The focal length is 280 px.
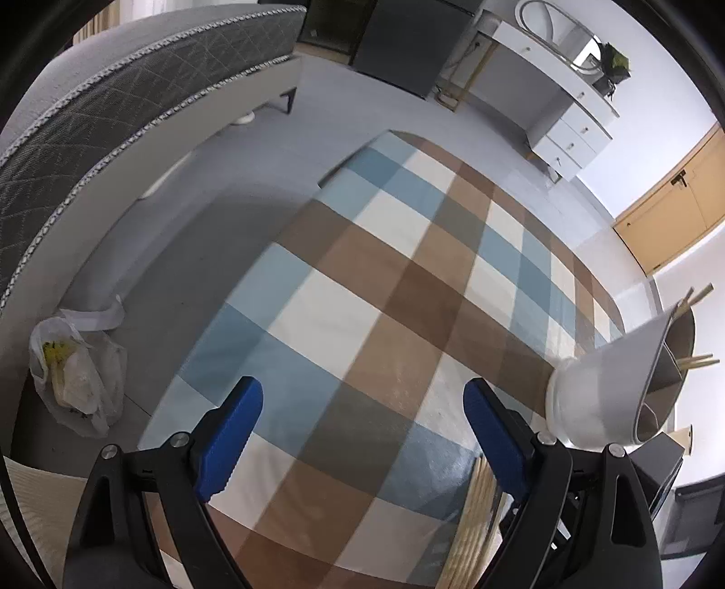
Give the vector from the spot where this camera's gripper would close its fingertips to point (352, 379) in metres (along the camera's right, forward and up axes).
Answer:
(-0.006, 0.064, -0.015)

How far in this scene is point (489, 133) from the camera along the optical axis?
4.355 ft

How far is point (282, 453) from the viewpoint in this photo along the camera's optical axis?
6.32 inches

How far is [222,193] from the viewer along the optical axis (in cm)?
62.3

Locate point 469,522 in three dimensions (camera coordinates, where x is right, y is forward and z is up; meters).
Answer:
(0.089, 0.169, -0.177)

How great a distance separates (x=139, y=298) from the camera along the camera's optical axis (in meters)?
0.467

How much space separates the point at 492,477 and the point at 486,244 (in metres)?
0.248

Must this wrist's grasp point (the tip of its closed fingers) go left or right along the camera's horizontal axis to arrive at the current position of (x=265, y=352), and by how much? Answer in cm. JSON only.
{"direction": "left", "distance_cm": 6.5}

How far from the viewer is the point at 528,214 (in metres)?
0.371

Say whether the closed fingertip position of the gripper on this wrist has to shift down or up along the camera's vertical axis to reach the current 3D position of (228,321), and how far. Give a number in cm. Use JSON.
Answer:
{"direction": "up", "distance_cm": 2.6}

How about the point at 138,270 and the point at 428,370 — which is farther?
the point at 138,270

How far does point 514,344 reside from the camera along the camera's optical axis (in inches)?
10.00

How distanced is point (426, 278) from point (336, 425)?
0.489 ft

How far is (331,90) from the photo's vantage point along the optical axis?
100.0 centimetres

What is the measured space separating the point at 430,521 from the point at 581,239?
169.7cm

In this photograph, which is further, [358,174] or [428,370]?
[358,174]

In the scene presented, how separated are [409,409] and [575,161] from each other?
1.862 meters

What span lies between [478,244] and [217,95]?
2.165ft

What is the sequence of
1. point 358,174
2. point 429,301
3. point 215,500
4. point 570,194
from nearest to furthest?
1. point 215,500
2. point 429,301
3. point 358,174
4. point 570,194

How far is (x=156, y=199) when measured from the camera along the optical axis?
55.6 cm

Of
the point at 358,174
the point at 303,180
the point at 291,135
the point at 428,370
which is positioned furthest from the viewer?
the point at 291,135

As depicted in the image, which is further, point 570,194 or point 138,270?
point 570,194

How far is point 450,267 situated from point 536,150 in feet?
5.443

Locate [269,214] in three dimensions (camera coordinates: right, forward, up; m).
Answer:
(-0.227, 0.640, 0.235)

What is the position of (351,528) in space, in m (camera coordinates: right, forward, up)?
(-0.007, 0.150, -0.152)

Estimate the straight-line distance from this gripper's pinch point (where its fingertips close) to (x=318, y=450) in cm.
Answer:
7.5

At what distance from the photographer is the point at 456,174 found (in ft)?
1.120
